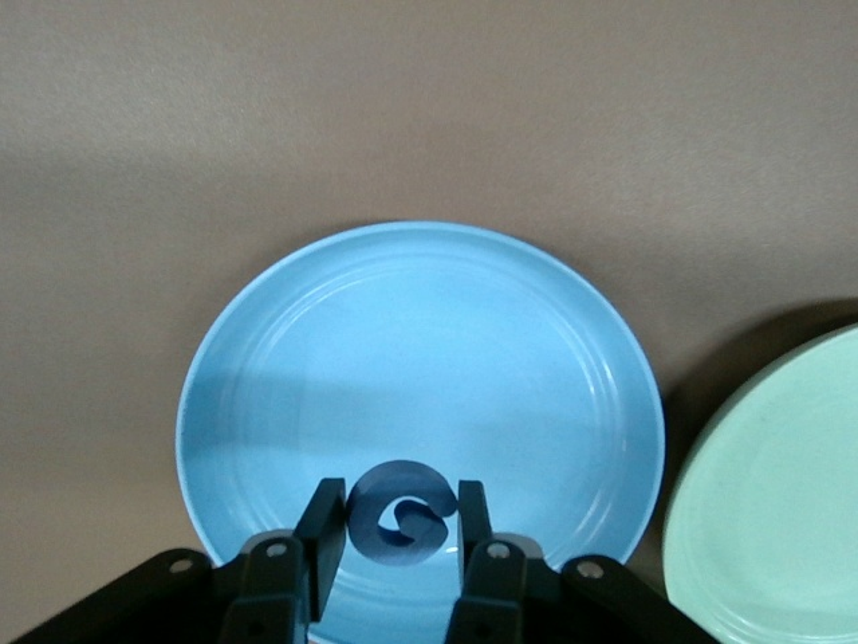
How far off is the curved blue letter from the hand's fingertips? Answer in a sentence.
It measures 0.9 cm.
